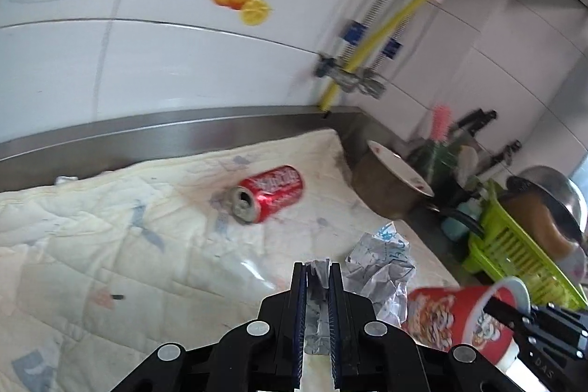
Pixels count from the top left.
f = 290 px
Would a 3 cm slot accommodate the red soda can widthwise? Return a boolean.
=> False
